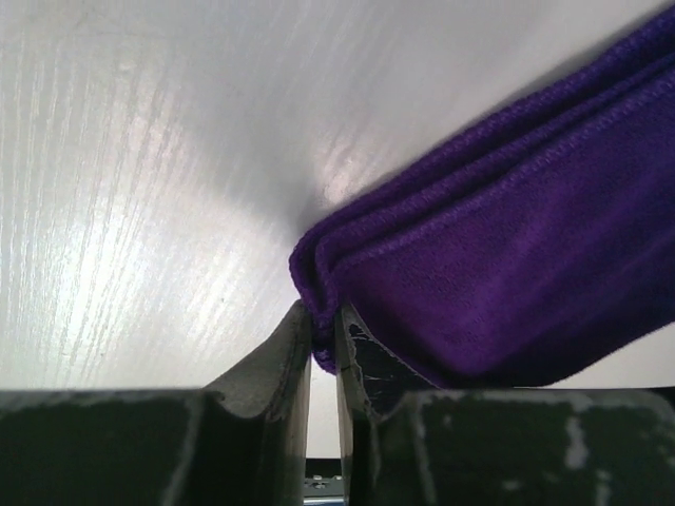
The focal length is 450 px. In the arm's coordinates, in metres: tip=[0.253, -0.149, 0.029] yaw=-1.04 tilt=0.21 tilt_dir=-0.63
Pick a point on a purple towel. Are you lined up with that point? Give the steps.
Purple towel: pixel (553, 242)
Going straight down, the gripper lands at: (316, 285)
Gap right in the image ~ 0.086 m
Gap up in the image ~ 0.006 m
Image right, in the arm's axes = (cos(yaw), sin(yaw)) = (cos(-1.04), sin(-1.04)) = (0.506, -0.862)
Image up, in the arm's axes = (-sin(yaw), cos(yaw)) = (0.862, 0.506)
Move = gap right * image right + gap up * image up = 0.086 * (0.506, -0.862) + 0.006 * (0.862, 0.506) = (0.049, -0.071) m
New position = tip + move = (0.253, -0.149) + (0.049, -0.071) = (0.302, -0.220) m
Length of the move = sqrt(0.049**2 + (-0.071)**2) = 0.086 m
Lined up (within 0.02 m)? 0.086 >= 0.02, so no
